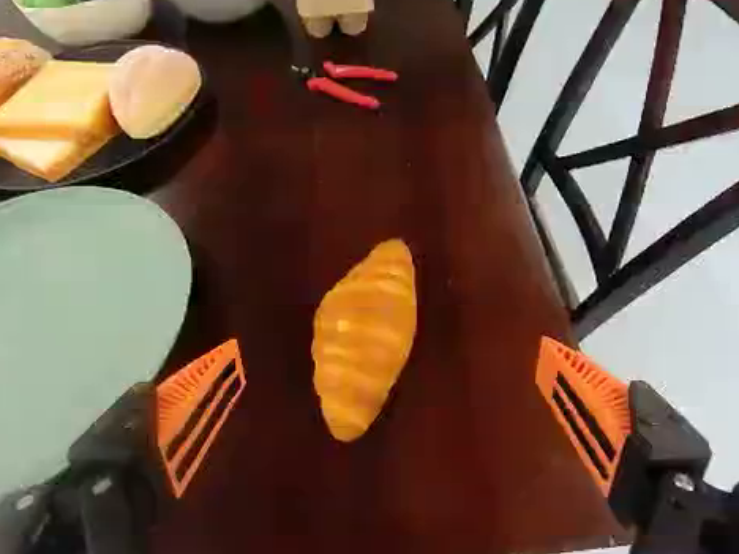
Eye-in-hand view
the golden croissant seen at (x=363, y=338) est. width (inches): 2.5
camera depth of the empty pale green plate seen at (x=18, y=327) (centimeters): 26.2
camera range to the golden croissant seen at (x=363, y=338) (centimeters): 22.7
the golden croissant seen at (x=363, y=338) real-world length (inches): 4.5
